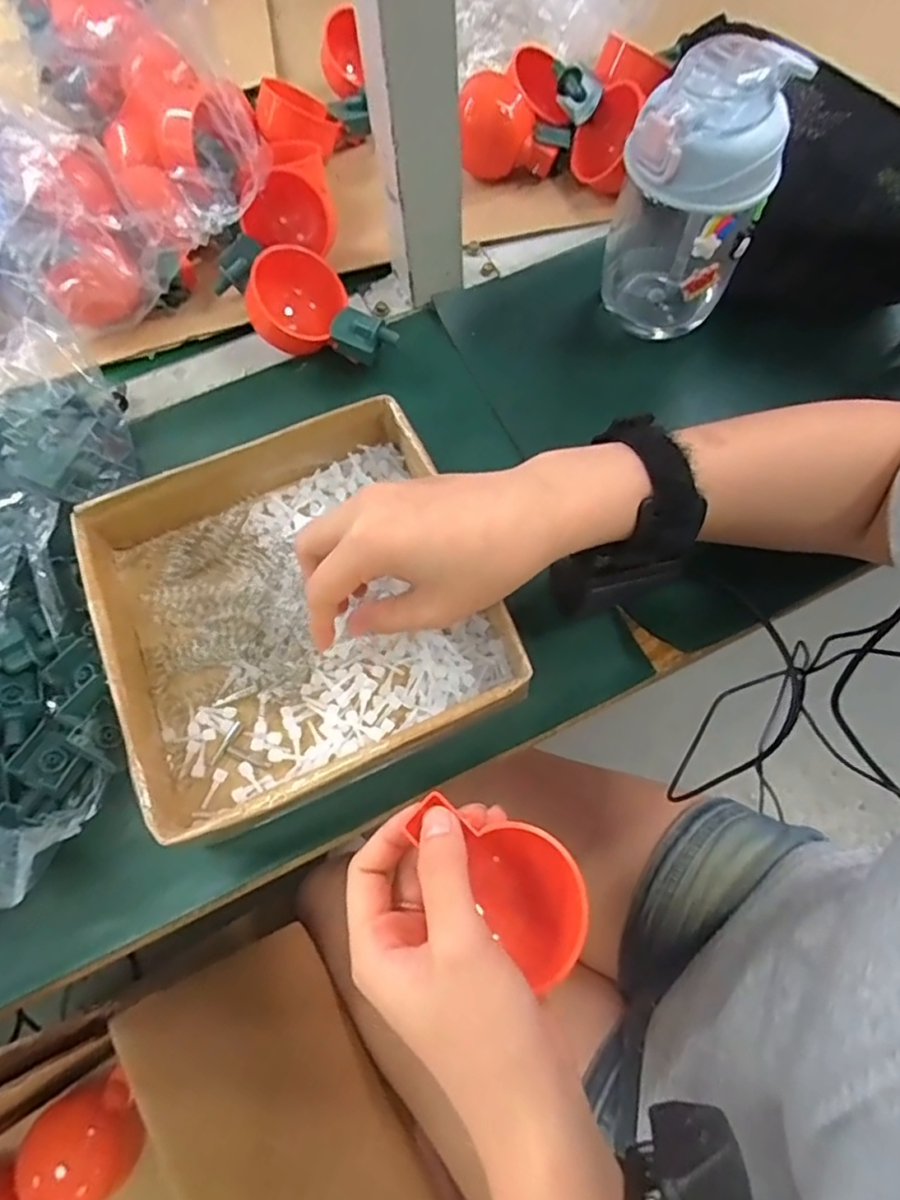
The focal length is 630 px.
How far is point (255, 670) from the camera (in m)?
0.312
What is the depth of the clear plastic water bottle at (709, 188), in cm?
37.8
